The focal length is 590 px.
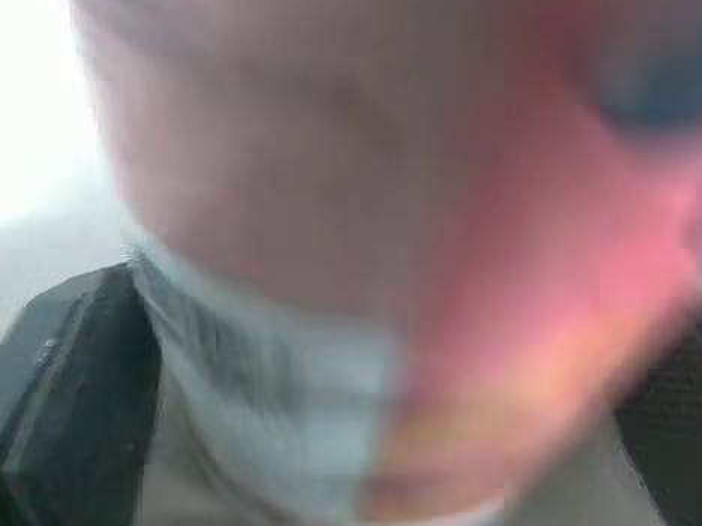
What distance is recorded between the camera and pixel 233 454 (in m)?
0.07

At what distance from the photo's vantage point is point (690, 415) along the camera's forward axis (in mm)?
75

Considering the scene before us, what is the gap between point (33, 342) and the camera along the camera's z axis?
0.209 ft

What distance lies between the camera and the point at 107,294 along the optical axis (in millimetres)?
72

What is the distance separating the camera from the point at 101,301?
72 mm

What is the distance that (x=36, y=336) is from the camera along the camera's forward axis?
0.212 ft

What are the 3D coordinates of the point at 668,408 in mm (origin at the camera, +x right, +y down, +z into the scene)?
(40, 18, 76)

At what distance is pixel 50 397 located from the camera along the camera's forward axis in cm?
6.0

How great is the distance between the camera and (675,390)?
0.08 meters

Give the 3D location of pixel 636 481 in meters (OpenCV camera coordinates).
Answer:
(0.039, 0.030, 0.083)

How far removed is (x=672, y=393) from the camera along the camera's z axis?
3.00 inches
